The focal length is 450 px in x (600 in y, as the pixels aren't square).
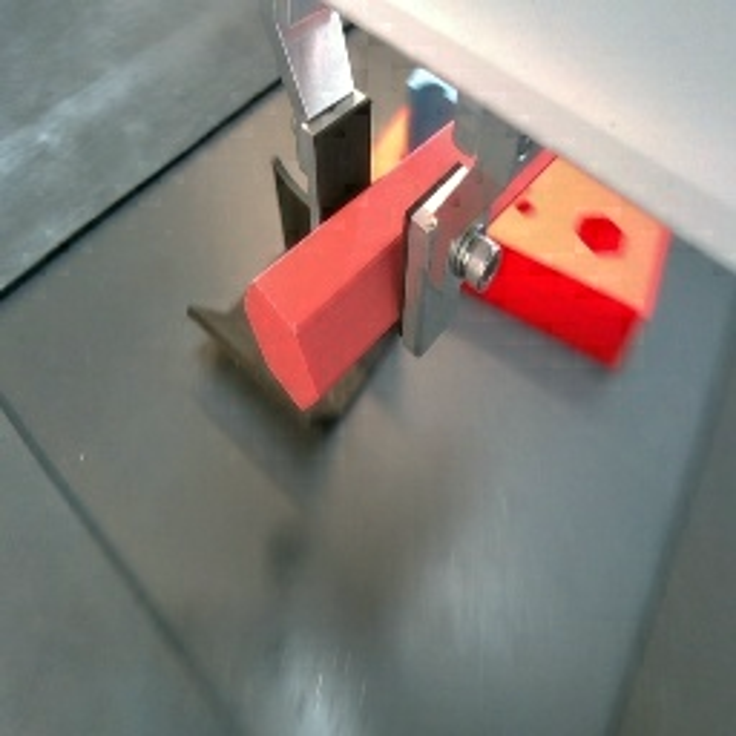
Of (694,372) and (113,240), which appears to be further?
(113,240)

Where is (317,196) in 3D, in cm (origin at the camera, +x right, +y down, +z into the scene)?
(-1.3, -3.9, 13.8)

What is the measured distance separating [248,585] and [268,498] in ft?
0.14

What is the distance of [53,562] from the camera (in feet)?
0.82

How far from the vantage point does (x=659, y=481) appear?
0.29 m

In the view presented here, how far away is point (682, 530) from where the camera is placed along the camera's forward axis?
270 millimetres

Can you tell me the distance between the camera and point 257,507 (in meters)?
0.29

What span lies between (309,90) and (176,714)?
8.80 inches

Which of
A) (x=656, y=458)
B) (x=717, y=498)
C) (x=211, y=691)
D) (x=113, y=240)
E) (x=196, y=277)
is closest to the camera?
(x=211, y=691)

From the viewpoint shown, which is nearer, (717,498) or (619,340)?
(717,498)

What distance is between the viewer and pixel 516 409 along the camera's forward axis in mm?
323

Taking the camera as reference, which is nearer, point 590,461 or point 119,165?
point 590,461

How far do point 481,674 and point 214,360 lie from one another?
9.69 inches

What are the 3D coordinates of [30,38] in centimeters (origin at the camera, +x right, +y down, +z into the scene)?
(-29.9, -22.4, 40.5)

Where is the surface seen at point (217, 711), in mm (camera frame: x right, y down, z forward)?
(-77, 140, 241)

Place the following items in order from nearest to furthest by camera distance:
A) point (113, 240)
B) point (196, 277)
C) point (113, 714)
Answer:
point (113, 714) → point (196, 277) → point (113, 240)

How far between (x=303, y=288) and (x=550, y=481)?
242 millimetres

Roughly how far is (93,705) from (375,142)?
1.398ft

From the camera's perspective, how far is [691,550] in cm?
25.9

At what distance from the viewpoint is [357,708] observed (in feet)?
0.79

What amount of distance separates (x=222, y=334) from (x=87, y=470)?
11.7 cm

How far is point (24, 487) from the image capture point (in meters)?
0.28

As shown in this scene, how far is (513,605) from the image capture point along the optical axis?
262 millimetres
